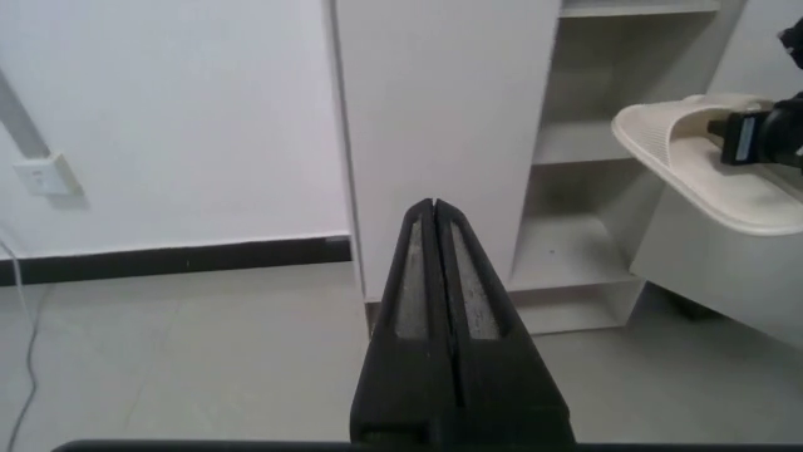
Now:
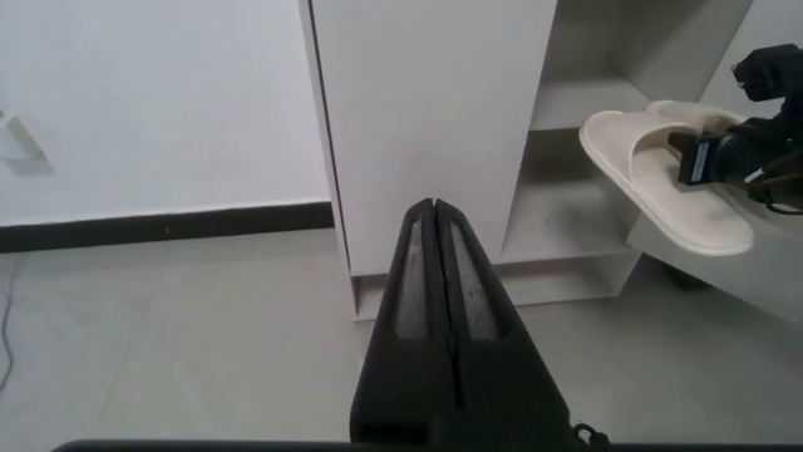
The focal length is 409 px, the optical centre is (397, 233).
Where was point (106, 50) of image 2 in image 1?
[147, 96]
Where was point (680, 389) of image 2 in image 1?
[693, 419]
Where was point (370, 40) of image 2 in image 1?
[389, 83]
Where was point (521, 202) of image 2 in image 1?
[527, 234]
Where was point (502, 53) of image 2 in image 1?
[505, 94]
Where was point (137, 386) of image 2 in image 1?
[154, 412]
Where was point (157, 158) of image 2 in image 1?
[184, 194]
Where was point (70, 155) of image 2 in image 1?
[105, 190]
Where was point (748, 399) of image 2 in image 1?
[763, 430]
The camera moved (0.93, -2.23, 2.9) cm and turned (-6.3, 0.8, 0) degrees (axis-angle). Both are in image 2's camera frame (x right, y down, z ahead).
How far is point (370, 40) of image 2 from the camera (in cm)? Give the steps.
Match in image 1: (389, 83)
Lens distortion: small
With the camera's turn undone = (389, 83) rotated by (6.3, -0.8, 0) degrees = (383, 30)
Parallax in x = 383 - 370 = 13 px
Pixels from centre = 383 - 397 = -14 px
Depth = (focal length * move right - pixels from centre * move ahead) / parallax = (409 * 0.93 - (-14) * 2.9) / 13 = (380.37 - (-40.6)) / 13 = 420.97 / 13 = 32.4 cm
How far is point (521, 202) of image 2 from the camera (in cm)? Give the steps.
Match in image 1: (527, 234)
Lens distortion: small
With the camera's turn undone = (527, 234) rotated by (6.3, -0.8, 0) degrees = (521, 189)
Parallax in y = 189 - 202 = -13 px
Pixels from centre = 189 - 233 = -44 px
Depth = (focal length * move down - pixels from centre * move ahead) / parallax = (409 * (-2.23) - (-44) * 2.9) / (-13) = (-912.07 - (-127.6)) / (-13) = -784.47 / (-13) = 60.3 cm
